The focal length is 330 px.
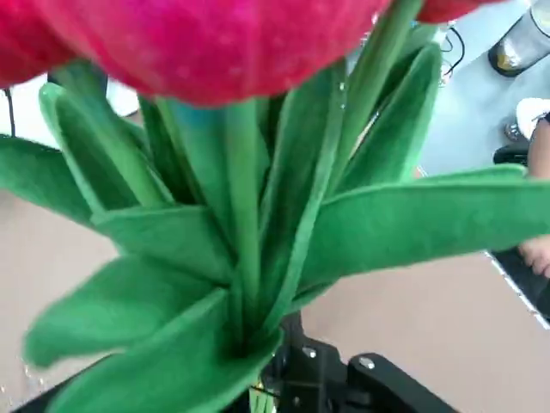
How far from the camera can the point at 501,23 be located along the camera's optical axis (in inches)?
73.28

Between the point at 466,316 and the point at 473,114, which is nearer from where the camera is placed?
the point at 466,316

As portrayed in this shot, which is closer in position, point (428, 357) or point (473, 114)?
point (428, 357)

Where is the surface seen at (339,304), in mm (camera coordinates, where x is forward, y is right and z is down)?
(534, 100, 151)

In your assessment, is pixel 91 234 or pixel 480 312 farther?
pixel 480 312

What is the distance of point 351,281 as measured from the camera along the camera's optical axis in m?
0.547

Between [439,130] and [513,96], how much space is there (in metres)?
0.518

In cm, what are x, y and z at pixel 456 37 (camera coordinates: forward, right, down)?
(177.2, 96.4, -92.9)

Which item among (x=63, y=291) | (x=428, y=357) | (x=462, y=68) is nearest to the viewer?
(x=63, y=291)

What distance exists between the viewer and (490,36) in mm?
1822

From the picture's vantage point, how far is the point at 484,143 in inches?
63.81

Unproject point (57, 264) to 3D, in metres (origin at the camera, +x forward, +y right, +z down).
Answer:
(0.481, -0.322, 0.080)

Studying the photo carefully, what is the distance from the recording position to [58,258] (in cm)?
48.3

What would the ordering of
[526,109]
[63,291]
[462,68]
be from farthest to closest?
[462,68] → [526,109] → [63,291]

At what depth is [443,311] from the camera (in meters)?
0.559

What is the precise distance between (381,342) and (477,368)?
0.170 m

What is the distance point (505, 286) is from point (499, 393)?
17.6 cm

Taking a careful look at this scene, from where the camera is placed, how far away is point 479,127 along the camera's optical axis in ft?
5.398

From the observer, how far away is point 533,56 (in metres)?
1.595

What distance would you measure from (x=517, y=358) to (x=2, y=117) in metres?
0.926

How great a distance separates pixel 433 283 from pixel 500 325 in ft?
0.452

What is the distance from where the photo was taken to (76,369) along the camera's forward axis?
451 mm

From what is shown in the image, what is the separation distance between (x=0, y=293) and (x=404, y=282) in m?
0.608
